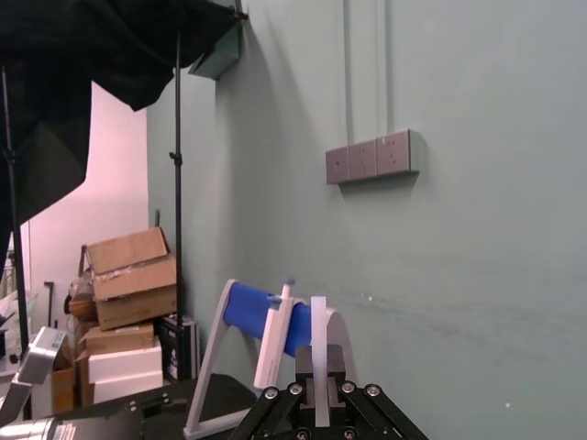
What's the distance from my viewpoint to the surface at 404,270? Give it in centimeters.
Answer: around 79.6 centimeters
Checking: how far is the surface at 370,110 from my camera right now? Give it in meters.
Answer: around 0.869 meters
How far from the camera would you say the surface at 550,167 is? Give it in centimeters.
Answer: around 57.1 centimeters
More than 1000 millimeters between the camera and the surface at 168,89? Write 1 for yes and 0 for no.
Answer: 1
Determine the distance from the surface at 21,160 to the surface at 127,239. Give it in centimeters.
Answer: around 72.3 centimeters
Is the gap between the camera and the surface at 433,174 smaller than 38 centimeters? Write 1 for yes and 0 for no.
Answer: 0
